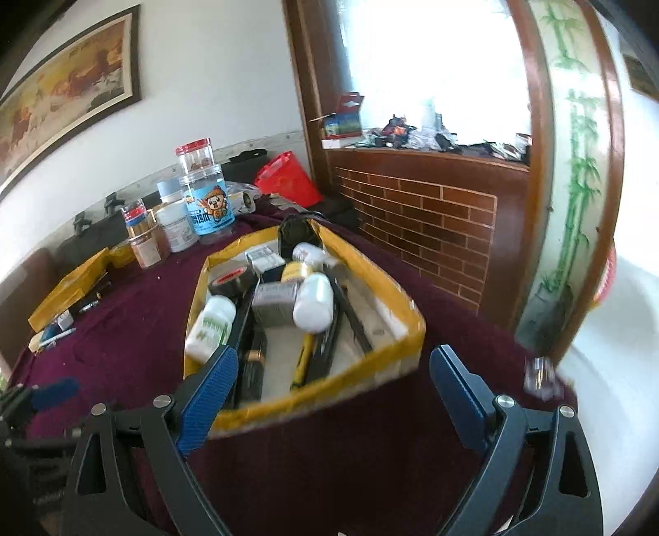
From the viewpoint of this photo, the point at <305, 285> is 0.242 m away.
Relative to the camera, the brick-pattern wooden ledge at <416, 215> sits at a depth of 0.923 m.
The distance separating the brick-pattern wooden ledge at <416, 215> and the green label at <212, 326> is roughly 0.896 m.
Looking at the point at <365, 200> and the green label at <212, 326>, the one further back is the point at <365, 200>.
